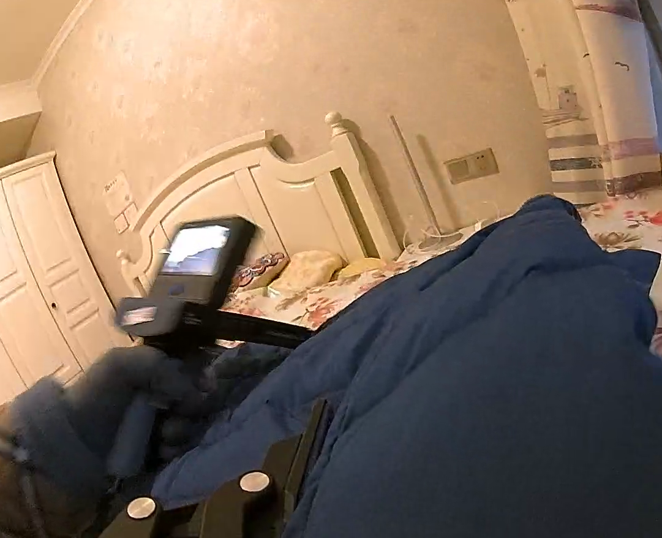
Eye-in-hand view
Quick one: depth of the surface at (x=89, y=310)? Roughly 199 centimetres
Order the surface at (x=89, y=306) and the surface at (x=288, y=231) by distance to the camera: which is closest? The surface at (x=288, y=231)
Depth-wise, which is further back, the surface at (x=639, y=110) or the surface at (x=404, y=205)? The surface at (x=404, y=205)
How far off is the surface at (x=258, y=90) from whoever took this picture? Roughly 136 centimetres
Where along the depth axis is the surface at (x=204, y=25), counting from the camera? Roughly 132 centimetres
